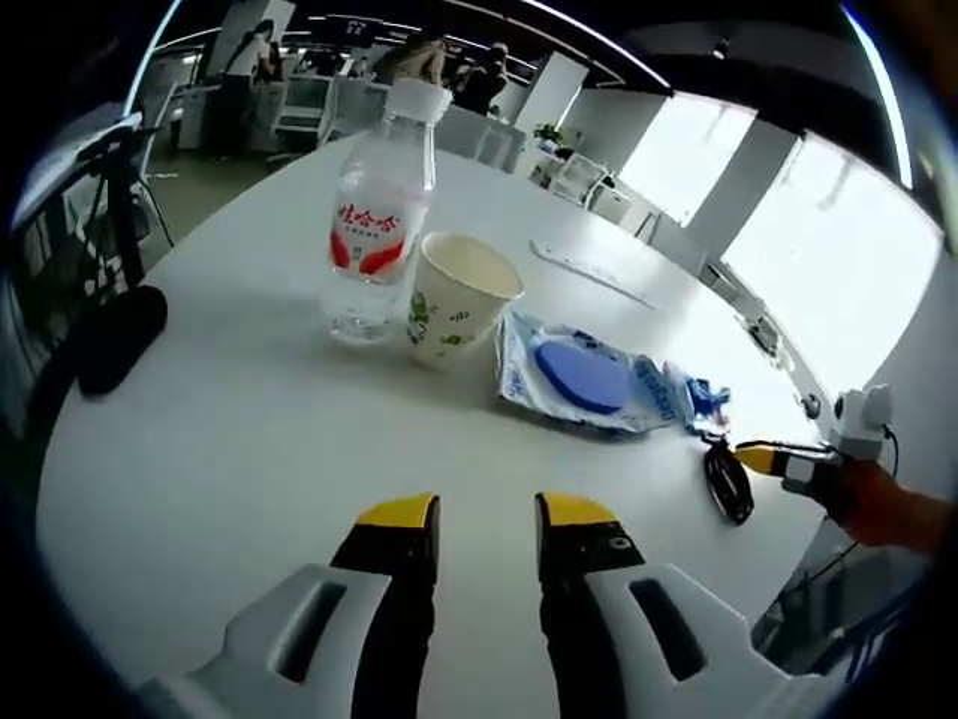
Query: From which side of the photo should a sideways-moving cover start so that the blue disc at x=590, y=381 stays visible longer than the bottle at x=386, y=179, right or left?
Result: left
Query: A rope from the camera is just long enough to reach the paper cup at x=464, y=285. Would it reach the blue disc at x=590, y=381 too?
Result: no
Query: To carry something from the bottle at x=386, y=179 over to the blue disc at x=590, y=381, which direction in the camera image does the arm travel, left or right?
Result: right
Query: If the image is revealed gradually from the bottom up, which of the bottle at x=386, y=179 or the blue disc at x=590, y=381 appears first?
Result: the blue disc
